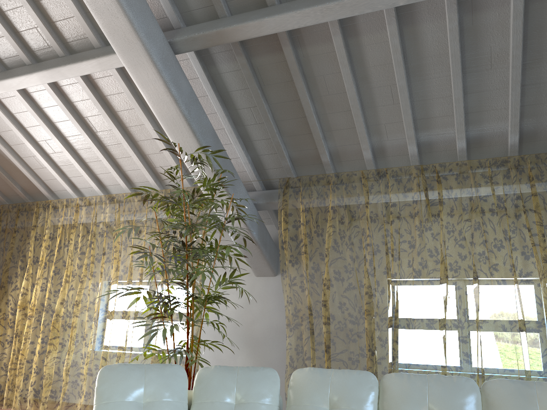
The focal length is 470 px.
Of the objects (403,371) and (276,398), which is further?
(403,371)

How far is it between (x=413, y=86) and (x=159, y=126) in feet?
8.47

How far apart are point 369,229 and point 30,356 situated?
1101cm

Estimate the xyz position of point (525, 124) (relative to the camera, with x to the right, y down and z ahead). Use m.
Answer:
(2.17, -0.69, 4.08)

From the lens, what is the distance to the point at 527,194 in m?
9.39

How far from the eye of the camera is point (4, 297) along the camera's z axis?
889 inches

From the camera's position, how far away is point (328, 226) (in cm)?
1637

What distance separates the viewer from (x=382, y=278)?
10.5 metres

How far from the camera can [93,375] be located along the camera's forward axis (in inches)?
520

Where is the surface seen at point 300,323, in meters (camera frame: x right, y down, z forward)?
(0.61, 2.71, 10.78)

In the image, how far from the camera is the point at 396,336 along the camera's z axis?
13694mm

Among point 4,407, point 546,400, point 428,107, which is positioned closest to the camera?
point 546,400

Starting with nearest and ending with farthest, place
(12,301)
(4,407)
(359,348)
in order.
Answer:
(359,348), (12,301), (4,407)

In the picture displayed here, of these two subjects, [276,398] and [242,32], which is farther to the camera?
[242,32]

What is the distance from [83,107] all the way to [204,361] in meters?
3.13

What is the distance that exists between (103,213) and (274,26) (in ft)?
35.3

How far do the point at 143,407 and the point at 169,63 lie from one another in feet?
8.55

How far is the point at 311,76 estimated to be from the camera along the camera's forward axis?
4148 millimetres

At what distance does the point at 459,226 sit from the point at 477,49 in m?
6.92

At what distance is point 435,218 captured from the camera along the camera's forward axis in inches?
408

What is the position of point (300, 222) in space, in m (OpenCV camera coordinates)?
(0.66, 0.44, 11.60)

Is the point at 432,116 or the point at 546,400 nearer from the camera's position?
the point at 546,400

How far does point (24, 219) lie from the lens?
15.4 m
